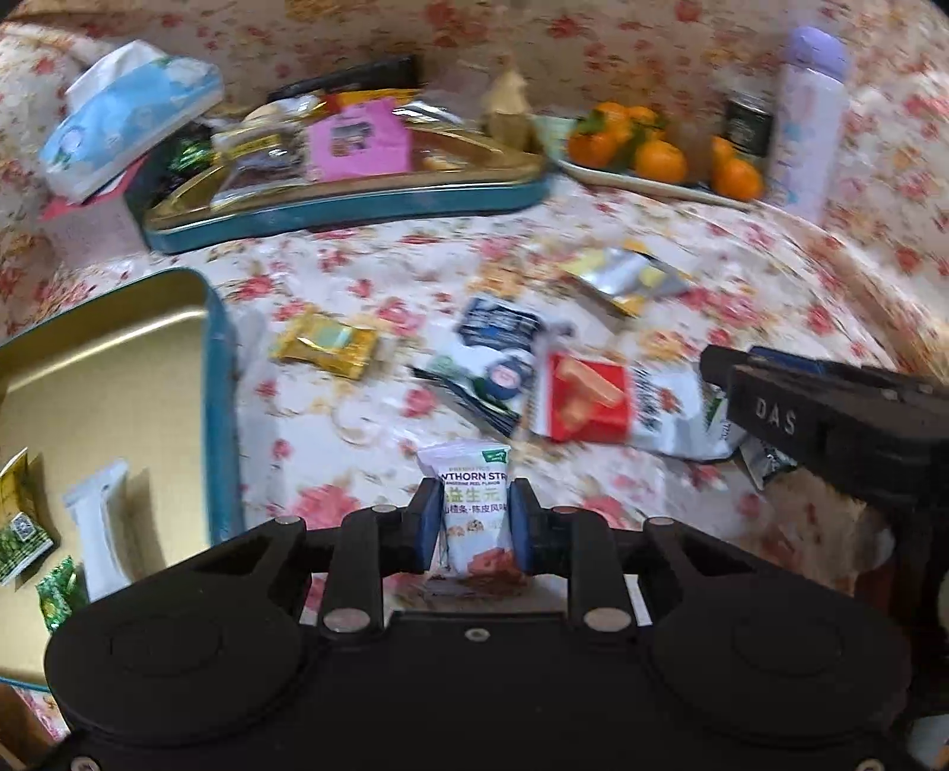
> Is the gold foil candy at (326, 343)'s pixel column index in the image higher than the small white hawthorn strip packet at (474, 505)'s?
no
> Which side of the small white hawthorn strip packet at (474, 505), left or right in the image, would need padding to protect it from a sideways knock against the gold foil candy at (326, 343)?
left
